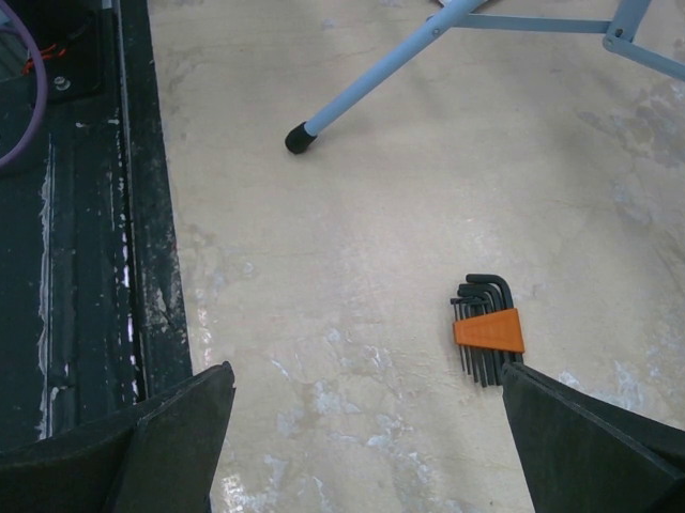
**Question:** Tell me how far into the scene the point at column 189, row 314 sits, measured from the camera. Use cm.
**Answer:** The depth is 36.0 cm.

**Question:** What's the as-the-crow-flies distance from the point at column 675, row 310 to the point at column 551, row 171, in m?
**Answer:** I'd say 0.142 m.

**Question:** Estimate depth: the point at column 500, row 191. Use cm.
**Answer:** About 37.5 cm from the camera.

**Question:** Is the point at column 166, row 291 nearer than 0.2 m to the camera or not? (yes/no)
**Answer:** no

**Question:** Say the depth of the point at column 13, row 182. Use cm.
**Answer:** 42.6 cm from the camera.

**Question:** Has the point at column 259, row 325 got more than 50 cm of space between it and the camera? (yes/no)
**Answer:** no

